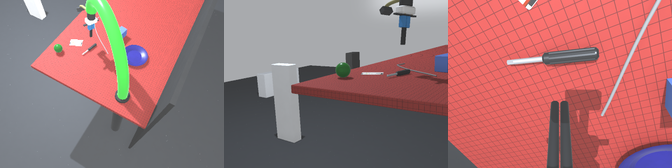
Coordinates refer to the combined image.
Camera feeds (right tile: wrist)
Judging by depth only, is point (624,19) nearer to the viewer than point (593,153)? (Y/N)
Y.

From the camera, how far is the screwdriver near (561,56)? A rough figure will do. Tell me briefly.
9 inches or so.

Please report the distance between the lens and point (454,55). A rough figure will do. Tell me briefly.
11 inches, roughly.

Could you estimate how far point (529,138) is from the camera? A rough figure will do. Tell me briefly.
Somewhere near 14 inches.

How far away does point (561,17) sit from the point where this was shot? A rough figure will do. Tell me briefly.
Approximately 9 inches.

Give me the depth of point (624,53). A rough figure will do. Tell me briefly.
Roughly 9 inches.

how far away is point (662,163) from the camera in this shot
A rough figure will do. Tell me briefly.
Roughly 14 inches.

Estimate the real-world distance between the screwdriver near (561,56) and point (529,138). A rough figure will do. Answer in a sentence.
That's roughly 8 inches.

